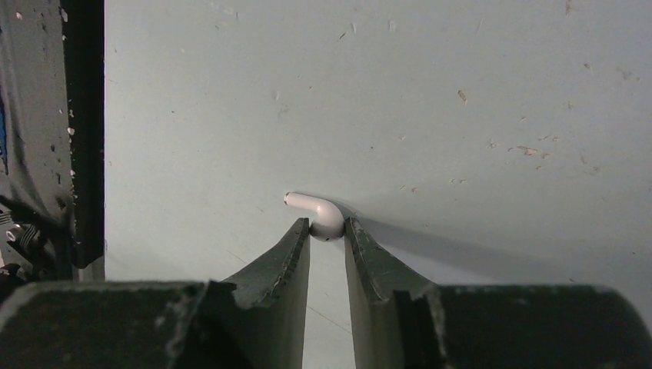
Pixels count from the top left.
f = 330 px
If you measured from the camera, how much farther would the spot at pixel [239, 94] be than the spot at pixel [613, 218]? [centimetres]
3.4 centimetres

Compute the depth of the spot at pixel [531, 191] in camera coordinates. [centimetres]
11.6 centimetres

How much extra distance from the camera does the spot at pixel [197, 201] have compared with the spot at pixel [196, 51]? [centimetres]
4.0 centimetres

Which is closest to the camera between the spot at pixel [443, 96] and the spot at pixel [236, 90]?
The spot at pixel [443, 96]

